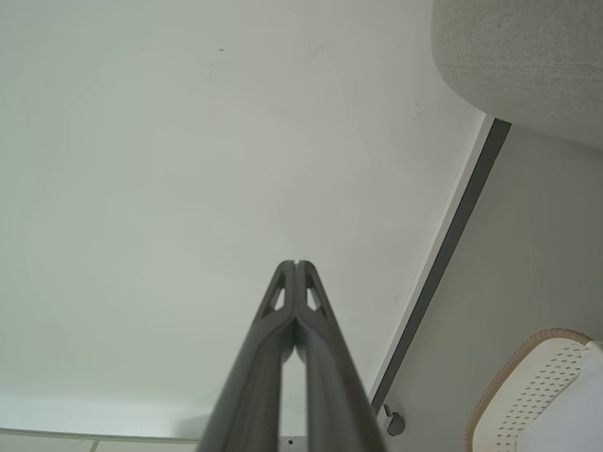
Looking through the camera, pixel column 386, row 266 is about 78.3 cm away.
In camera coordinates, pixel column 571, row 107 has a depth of 21.2 cm.
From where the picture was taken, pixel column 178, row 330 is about 83.1 cm away.
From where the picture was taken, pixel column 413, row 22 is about 55.1 cm away.
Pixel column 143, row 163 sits 62.5 cm from the camera.
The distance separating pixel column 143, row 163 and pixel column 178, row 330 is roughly 46.8 cm.
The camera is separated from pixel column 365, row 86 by 59.2 cm.
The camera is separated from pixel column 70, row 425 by 93.8 cm.
